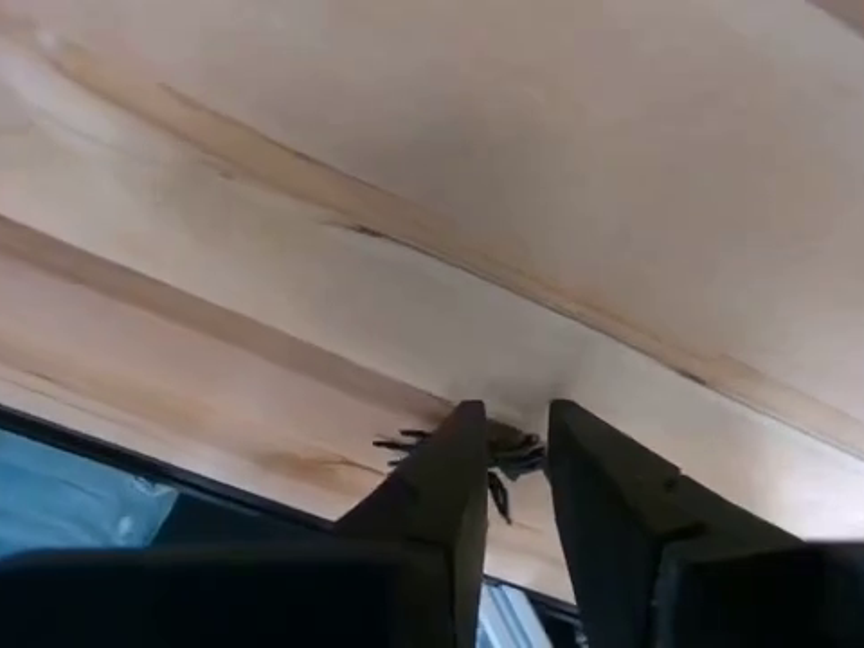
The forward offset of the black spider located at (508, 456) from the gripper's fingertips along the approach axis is 1.5 cm.
